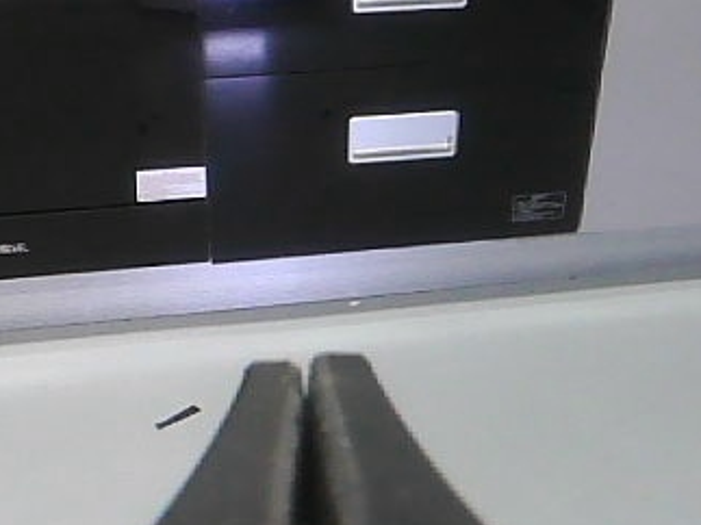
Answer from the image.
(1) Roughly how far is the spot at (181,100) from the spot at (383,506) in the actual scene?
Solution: 142.1 centimeters.
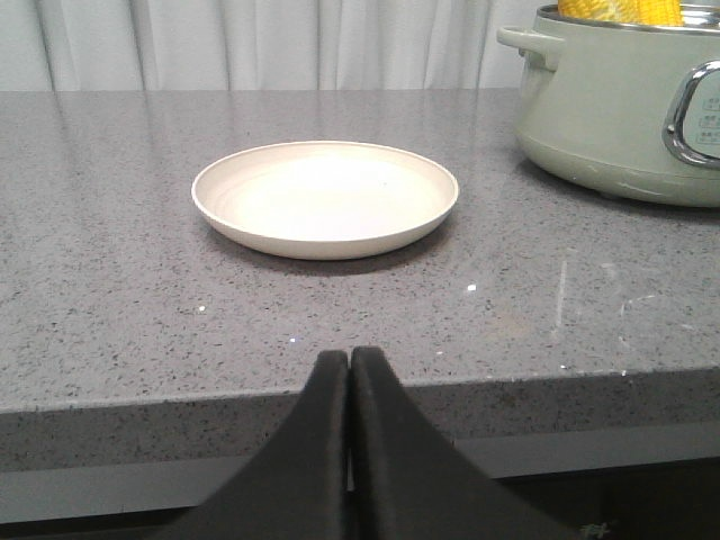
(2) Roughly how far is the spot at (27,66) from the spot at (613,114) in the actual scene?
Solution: 74.5 centimeters.
